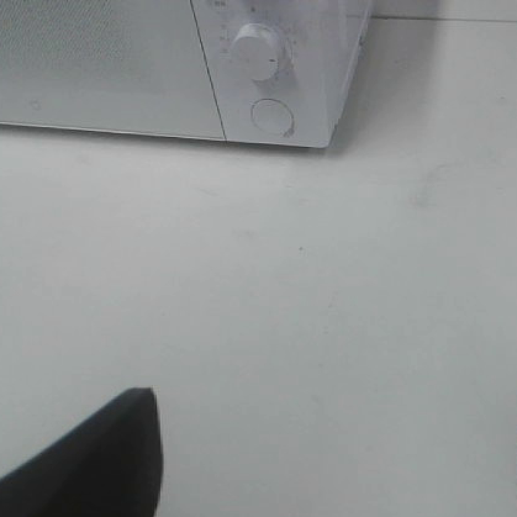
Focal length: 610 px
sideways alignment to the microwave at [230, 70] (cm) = left 7.5
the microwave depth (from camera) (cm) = 47.8
